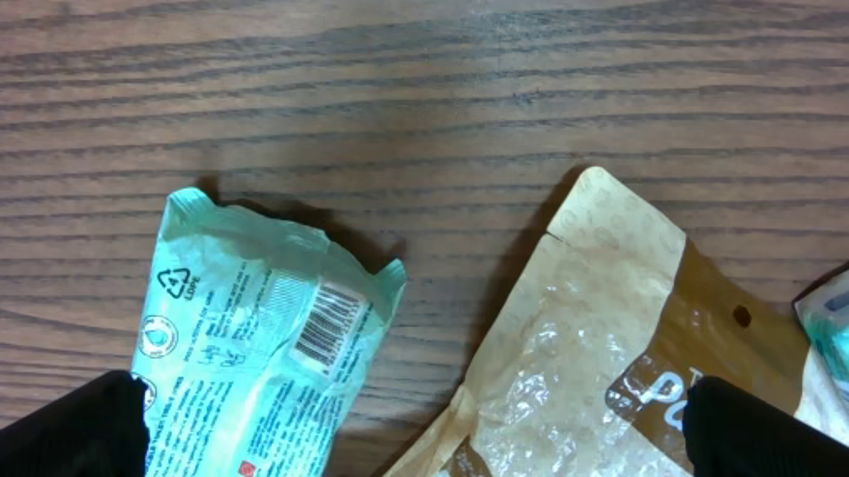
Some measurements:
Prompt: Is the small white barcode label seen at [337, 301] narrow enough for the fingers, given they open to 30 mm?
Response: Yes.

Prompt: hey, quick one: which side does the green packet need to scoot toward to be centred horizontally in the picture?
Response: right

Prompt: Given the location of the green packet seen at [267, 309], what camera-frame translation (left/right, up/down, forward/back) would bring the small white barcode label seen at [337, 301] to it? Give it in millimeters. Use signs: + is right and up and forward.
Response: [-21, -2, -2]

